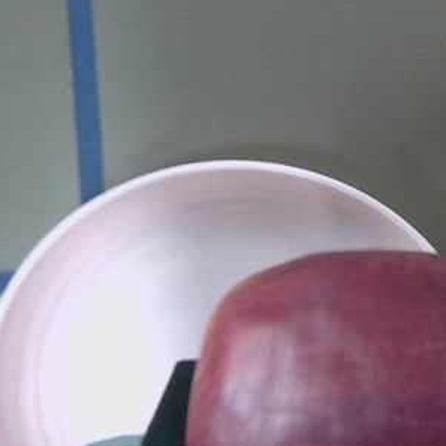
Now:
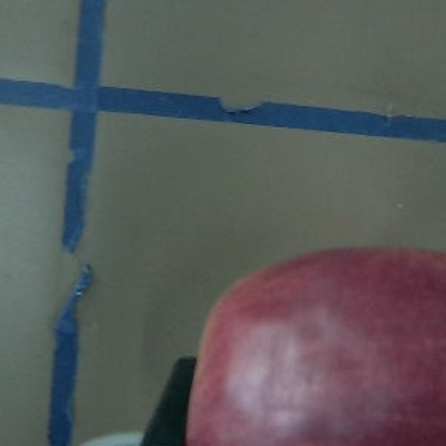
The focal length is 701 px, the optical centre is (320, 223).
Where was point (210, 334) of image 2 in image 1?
moved
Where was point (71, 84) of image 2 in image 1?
out of view
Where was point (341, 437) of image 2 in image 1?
moved
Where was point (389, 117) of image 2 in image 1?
out of view
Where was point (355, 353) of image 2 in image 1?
moved
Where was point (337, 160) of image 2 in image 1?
out of view
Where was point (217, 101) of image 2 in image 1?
out of view
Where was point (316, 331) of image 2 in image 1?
moved
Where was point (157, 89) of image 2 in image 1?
out of view
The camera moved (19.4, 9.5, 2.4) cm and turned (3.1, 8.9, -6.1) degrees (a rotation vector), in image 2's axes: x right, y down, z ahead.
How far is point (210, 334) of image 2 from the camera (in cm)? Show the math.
In image 1: it moved, so can't triangulate
Estimated depth: about 13.0 cm
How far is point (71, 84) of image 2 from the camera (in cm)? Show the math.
In image 1: out of view, so can't triangulate
Estimated depth: about 28.1 cm
